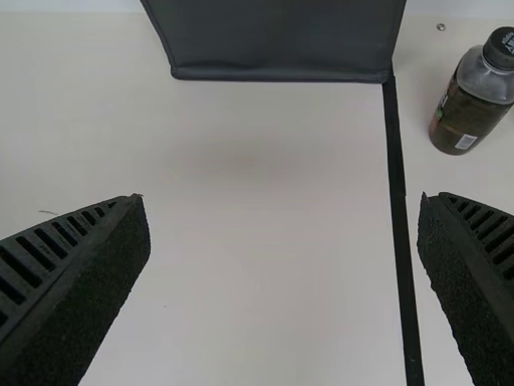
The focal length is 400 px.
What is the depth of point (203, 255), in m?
0.438
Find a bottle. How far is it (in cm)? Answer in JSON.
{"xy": [486, 84], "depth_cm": 38.3}
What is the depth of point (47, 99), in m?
0.525
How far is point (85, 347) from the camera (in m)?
0.080
